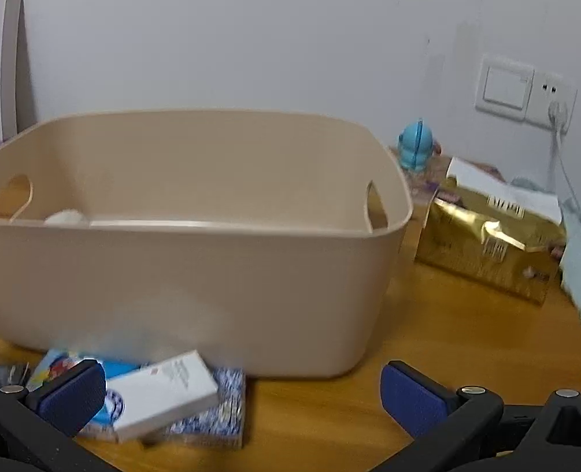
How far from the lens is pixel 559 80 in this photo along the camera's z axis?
1.820 ft

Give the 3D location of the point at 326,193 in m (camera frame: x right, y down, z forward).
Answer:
(0.032, -0.038, 0.385)

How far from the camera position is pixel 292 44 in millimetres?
605

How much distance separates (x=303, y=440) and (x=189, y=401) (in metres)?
0.073

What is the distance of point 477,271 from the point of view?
1.190ft

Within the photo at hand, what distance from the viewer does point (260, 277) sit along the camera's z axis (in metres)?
0.204

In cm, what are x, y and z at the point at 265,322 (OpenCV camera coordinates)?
(-1.3, 4.5, 22.3)

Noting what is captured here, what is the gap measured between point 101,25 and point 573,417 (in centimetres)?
76.8

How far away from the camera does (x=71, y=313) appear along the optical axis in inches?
8.71

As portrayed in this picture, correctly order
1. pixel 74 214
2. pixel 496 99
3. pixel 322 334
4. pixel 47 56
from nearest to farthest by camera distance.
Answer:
pixel 322 334 → pixel 74 214 → pixel 496 99 → pixel 47 56

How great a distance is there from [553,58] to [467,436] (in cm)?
68.2

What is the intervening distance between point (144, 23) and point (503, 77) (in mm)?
567

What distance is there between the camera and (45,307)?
0.220 metres

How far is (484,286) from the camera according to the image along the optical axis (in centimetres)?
36.8

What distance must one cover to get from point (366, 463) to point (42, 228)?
0.213 metres

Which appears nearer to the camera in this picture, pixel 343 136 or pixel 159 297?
pixel 159 297

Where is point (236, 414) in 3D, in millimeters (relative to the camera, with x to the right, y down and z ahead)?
(-28, 96, 217)

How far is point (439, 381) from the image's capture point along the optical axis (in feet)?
0.891

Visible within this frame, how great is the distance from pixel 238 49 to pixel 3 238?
0.522m

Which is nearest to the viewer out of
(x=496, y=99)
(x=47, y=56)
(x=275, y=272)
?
(x=275, y=272)

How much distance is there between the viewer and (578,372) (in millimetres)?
277

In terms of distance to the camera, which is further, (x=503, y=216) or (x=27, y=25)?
(x=27, y=25)

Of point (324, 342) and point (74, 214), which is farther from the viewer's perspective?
point (74, 214)
